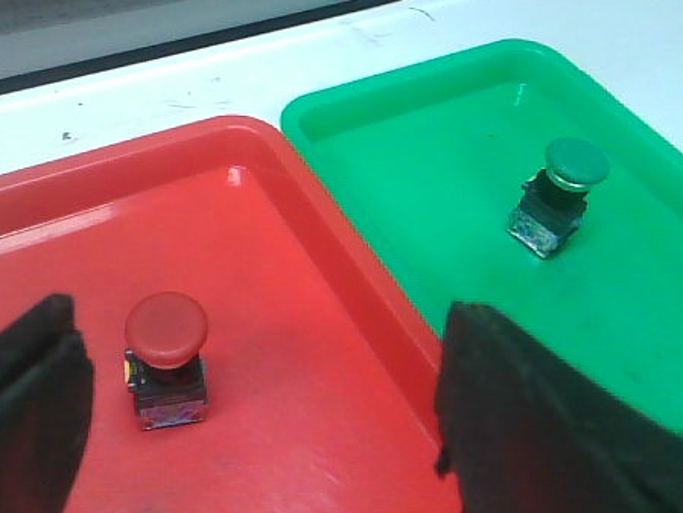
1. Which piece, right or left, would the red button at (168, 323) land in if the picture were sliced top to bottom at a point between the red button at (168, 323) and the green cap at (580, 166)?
left
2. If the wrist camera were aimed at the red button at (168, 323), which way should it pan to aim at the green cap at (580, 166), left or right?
right
